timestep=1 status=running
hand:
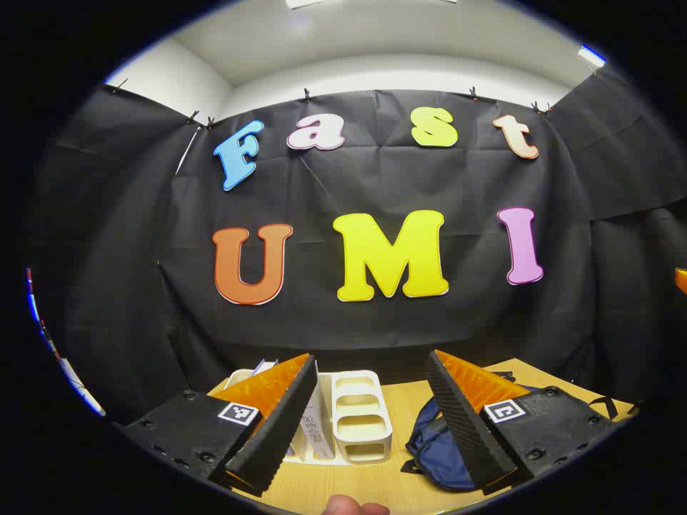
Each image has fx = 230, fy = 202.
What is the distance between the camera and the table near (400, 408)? Along the camera's viewing axis, the table near (400, 408) is 46.8 cm out.
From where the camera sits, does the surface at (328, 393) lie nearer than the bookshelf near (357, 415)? no
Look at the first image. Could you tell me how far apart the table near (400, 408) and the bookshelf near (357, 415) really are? From the table near (400, 408) to the bookshelf near (357, 415) it is 27.3 cm.
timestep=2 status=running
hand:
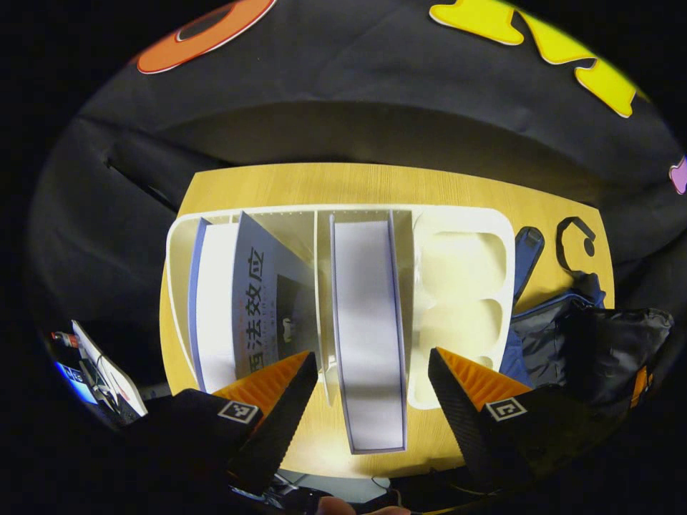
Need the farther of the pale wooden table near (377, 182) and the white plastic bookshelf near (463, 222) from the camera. Depth comparison of the pale wooden table near (377, 182) and the white plastic bookshelf near (463, 222): the farther is the pale wooden table.
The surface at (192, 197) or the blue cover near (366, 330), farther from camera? Of the surface at (192, 197) and the blue cover near (366, 330), the more distant from the viewpoint is the surface at (192, 197).
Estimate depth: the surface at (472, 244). From the lens, the surface at (472, 244) is about 17.8 cm away.
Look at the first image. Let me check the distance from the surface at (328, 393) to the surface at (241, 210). The Euclidean distance from the surface at (328, 393) to the surface at (241, 210) measures 68.0 cm.
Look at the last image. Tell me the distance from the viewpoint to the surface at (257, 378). The surface at (257, 378) appears at a camera distance of 9.7 cm.
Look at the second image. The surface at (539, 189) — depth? The surface at (539, 189) lies at roughly 35.0 cm from the camera.
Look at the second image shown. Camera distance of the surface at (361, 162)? The surface at (361, 162) is at a depth of 37.7 cm.
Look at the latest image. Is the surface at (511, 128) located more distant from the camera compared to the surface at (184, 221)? yes
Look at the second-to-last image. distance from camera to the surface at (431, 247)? The z-distance from the camera to the surface at (431, 247) is 62.3 cm.
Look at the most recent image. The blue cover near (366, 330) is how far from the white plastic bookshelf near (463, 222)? Between the white plastic bookshelf near (463, 222) and the blue cover near (366, 330), the distance is 12.3 cm.
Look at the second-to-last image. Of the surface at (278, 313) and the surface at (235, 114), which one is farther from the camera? Of the pair the surface at (235, 114) and the surface at (278, 313), the one farther out is the surface at (235, 114).
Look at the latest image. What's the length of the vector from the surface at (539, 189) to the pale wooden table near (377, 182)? Measured point to point, the surface at (539, 189) and the pale wooden table near (377, 182) are 38.5 cm apart.
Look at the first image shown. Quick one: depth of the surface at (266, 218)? The camera sees the surface at (266, 218) at a depth of 71.1 cm.
